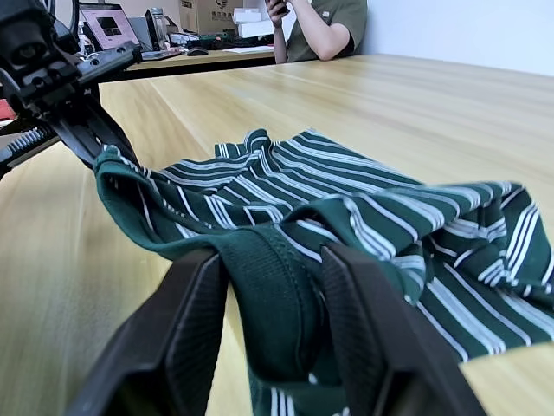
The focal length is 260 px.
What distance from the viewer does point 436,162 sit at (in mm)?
282

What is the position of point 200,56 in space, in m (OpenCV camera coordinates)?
(-0.345, -0.752, 1.190)

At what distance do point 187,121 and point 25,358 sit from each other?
0.378 m

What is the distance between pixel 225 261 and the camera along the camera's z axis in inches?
3.58

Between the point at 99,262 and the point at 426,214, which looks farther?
the point at 99,262

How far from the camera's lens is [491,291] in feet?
0.488

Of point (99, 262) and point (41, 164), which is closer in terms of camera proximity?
point (99, 262)

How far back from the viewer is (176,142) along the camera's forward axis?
1.186ft

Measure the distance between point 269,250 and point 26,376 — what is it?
14.0cm

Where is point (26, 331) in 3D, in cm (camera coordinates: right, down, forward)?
(-14.1, 6.1, 14.5)

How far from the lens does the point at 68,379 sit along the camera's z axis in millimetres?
124

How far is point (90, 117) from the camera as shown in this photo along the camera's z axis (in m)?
0.192

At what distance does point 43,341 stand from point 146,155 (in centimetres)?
24.6

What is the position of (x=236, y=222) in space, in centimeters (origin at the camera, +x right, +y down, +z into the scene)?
(-3.1, -0.1, 20.6)

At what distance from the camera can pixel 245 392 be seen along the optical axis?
116 millimetres

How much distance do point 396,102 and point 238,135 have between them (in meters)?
0.299

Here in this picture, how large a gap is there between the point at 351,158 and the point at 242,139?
151mm

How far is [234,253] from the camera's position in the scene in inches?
3.67

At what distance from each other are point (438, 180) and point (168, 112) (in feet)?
1.480

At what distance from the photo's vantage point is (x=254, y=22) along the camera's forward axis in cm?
135.2

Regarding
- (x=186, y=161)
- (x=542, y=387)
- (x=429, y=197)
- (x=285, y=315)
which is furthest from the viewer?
(x=186, y=161)

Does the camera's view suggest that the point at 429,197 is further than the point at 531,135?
No

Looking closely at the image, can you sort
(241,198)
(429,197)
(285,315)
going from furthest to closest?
(241,198)
(429,197)
(285,315)
